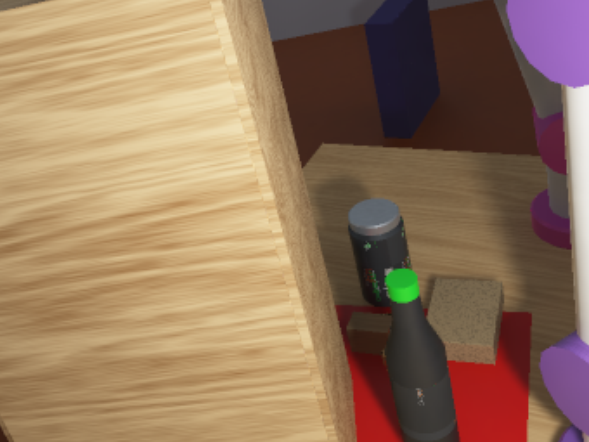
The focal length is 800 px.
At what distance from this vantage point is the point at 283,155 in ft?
2.326

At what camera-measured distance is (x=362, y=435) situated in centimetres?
94.4

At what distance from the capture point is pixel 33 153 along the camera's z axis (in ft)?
1.906

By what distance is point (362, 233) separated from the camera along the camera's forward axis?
104.1cm

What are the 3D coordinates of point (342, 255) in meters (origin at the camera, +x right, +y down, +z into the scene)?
(0.068, 0.050, 1.221)

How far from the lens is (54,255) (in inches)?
25.01

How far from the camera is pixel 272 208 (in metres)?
0.612

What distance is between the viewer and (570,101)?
59.6 cm

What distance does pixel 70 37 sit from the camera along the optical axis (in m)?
0.529

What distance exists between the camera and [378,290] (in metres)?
1.087
